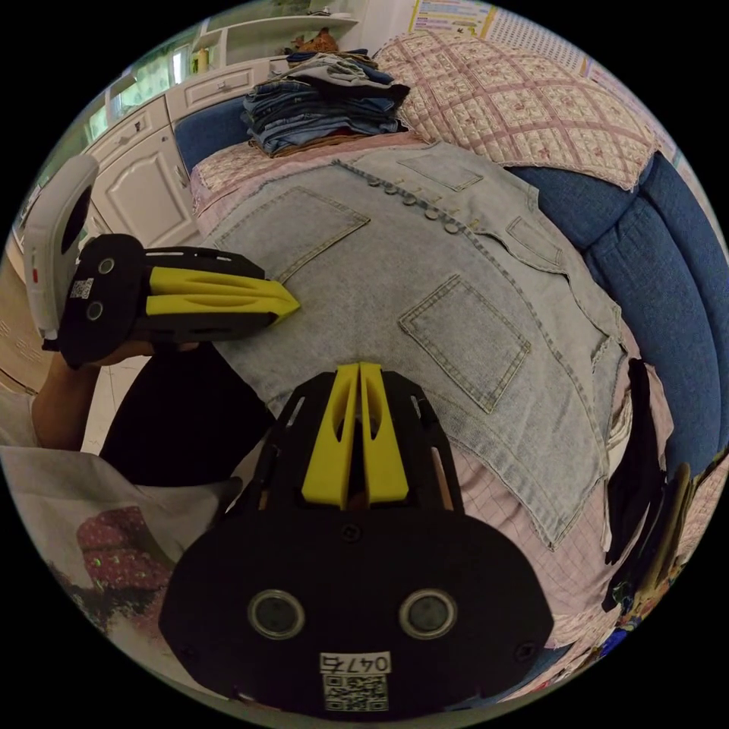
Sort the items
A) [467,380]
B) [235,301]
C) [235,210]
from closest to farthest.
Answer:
1. [235,301]
2. [467,380]
3. [235,210]

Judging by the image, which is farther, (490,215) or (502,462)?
(490,215)

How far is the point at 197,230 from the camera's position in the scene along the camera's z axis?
0.511m

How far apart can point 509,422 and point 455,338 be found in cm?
19.0

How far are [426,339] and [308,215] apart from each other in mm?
452

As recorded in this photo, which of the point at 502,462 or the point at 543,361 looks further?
the point at 543,361

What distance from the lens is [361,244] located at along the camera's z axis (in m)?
0.442

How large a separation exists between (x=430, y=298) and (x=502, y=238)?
1.277 ft

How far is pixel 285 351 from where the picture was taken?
1.167 ft

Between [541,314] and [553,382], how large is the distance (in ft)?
0.610

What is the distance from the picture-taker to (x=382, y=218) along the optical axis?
1.584 ft

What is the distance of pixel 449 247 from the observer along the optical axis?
1.553ft

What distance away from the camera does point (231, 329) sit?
0.284 meters

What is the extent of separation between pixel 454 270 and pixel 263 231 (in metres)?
0.488

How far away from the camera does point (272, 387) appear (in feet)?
1.097

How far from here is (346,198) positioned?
503 millimetres

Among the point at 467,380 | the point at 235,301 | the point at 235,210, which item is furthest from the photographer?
the point at 235,210

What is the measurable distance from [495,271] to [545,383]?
11.93 inches

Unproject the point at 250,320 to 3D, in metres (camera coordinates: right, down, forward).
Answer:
(-0.188, -0.084, 0.308)

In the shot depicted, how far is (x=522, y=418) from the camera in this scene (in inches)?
13.77

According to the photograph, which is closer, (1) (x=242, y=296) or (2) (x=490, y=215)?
(1) (x=242, y=296)

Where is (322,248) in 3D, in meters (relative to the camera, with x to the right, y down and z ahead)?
(-0.104, -0.280, 0.431)

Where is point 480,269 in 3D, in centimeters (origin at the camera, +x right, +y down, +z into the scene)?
(27.8, -25.8, 45.9)
